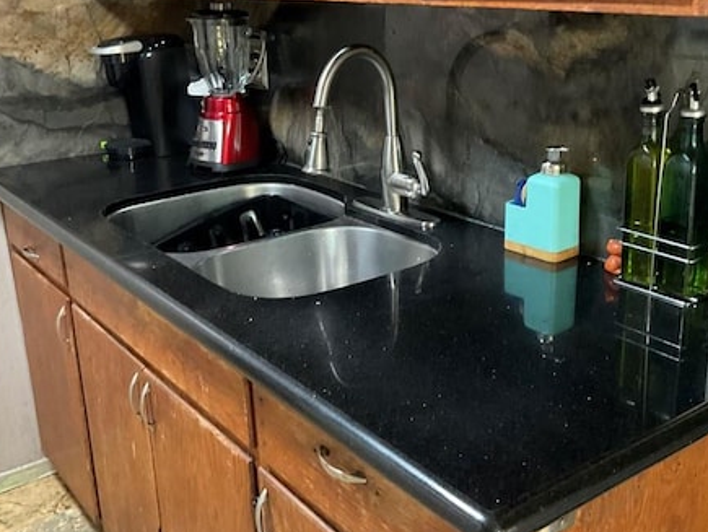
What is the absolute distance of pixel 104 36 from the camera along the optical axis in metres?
2.35

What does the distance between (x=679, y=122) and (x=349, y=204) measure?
777mm

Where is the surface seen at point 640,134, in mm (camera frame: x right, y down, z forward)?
(457, -211, 1356)

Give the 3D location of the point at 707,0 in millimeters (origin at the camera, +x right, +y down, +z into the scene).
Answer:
(368, -277, 880)

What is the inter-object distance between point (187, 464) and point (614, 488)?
817mm

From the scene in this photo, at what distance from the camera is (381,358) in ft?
3.79

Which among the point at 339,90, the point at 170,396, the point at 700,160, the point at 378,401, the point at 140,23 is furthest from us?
the point at 140,23

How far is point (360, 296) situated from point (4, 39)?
1409 millimetres

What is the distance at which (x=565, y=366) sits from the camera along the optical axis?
1.13 meters

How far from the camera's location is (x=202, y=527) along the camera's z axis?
1.54m

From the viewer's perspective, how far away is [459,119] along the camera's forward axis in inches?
65.8

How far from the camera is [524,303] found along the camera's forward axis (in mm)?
1331

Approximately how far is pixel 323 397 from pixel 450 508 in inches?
9.8

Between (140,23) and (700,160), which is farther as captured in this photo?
(140,23)

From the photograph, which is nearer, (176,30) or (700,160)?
(700,160)

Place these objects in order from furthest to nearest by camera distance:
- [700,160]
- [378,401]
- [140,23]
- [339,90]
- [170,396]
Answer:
[140,23], [339,90], [170,396], [700,160], [378,401]

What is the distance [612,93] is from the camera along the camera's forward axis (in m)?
1.38

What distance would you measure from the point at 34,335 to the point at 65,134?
57 centimetres

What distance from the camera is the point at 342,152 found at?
2037 millimetres

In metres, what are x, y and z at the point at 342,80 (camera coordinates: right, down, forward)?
(-0.03, -0.44, 1.98)

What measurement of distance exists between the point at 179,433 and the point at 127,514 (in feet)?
1.71

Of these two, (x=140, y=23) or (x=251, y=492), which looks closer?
(x=251, y=492)

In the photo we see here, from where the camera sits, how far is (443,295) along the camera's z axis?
1.37m
